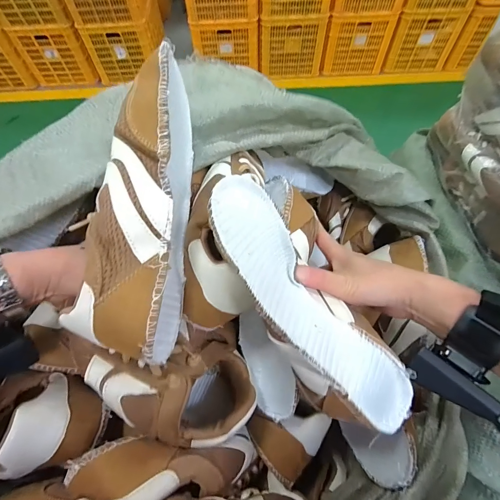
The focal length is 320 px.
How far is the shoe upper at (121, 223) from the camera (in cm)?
23.9
